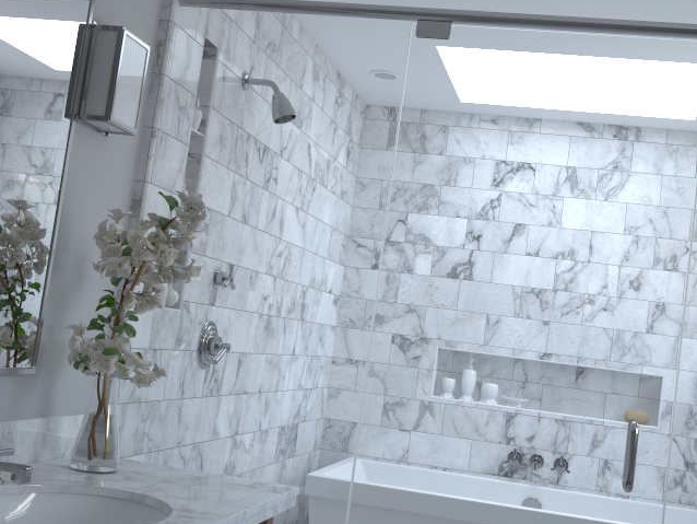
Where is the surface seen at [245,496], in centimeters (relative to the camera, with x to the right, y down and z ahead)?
(-25, 56, 236)

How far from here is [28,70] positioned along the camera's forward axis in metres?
2.26

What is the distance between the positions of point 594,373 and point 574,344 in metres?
0.25

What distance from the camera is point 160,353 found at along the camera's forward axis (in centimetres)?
564

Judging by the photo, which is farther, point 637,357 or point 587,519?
point 637,357

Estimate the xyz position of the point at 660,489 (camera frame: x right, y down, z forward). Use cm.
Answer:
(203, 148, 621)

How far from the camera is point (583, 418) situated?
6433 millimetres

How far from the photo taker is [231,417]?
5847mm

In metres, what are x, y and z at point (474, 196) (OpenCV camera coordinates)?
(0.98, -0.51, 7.45)

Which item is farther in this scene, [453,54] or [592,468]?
[453,54]

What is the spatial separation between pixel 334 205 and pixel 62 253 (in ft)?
16.1

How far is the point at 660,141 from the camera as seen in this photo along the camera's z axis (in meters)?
7.47

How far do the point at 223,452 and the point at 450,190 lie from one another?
288cm

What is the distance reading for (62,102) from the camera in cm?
241

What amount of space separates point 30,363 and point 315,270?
461 cm

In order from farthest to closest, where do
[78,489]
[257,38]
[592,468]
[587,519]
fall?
[257,38]
[592,468]
[587,519]
[78,489]

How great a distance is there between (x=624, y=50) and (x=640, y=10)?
3.73 m

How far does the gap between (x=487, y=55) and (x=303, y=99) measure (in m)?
1.67

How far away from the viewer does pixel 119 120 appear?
256cm

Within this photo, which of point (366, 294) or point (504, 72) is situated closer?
point (366, 294)

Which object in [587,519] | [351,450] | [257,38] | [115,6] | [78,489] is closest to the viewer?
[78,489]

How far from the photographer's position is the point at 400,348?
694 cm

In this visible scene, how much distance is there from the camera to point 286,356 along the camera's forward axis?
6.46 metres
